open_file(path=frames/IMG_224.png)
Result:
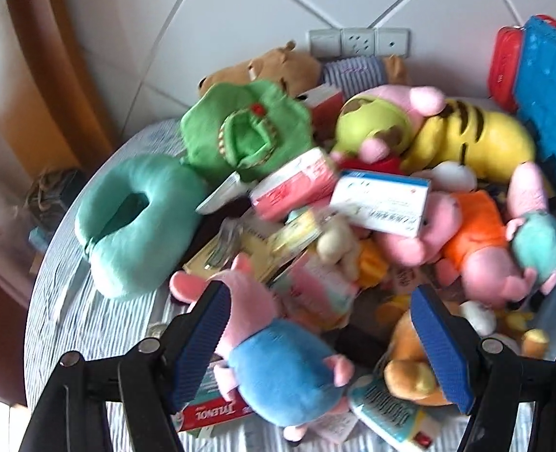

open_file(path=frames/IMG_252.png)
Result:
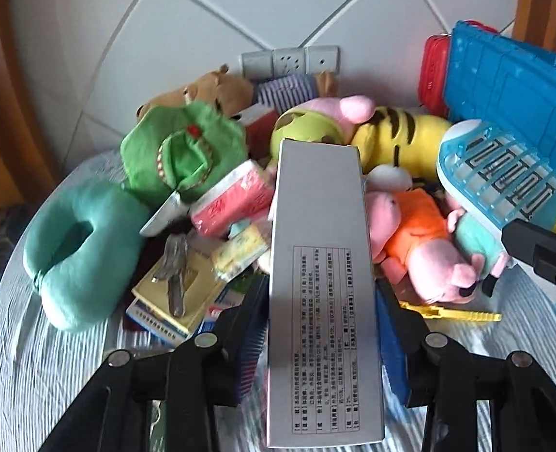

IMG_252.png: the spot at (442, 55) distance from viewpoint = 22.4 inches
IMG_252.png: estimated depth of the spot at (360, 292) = 4.3 inches
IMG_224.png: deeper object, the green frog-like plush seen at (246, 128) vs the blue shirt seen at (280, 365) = The green frog-like plush
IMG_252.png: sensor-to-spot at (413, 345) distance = 3.0 inches
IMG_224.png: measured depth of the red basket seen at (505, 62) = 19.0 inches
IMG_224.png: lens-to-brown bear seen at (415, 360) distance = 8.4 inches
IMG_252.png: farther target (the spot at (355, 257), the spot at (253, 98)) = The spot at (253, 98)
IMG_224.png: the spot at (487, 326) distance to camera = 8.4 inches
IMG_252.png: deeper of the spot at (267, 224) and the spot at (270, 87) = The spot at (270, 87)
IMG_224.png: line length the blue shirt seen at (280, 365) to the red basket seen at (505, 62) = 31.0 inches
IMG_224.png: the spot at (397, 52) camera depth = 24.1 inches
